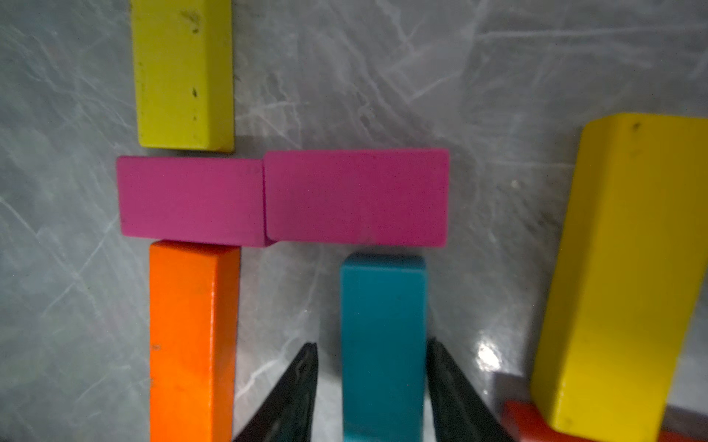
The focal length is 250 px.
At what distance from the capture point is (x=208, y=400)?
9.9 centimetres

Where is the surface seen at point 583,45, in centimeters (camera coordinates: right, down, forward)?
(6.9, -5.0, 7.7)

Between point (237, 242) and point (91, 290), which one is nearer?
point (237, 242)

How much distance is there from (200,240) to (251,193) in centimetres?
2.7

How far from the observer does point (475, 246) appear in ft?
0.29

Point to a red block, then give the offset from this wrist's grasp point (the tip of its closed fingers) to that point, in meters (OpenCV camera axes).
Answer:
(524,424), offset (0.054, 0.015, -0.012)

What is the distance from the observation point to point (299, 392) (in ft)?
0.27

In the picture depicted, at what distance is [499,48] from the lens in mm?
81

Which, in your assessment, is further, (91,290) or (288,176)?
(91,290)

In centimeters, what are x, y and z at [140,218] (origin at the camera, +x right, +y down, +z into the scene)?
(-8.2, 0.1, 9.2)

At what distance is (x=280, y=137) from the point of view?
0.313 feet

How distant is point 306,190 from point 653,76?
0.11 m

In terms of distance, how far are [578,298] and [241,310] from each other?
0.12 m

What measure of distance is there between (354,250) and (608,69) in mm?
98

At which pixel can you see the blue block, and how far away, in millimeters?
(382, 299), 83 millimeters

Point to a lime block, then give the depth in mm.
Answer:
(183, 72), 84 mm

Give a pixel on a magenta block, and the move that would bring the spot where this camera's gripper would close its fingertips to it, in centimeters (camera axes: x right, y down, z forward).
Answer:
[356,197], offset (-0.2, -5.6, -1.6)

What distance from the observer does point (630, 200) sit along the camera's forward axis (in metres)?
0.07

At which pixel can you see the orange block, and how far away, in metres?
(194,341), 0.096 metres

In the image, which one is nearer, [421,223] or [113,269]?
[421,223]

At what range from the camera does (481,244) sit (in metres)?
0.09

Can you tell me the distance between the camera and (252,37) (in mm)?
93

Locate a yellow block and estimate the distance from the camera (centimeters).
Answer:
(620, 275), 7.0 centimeters
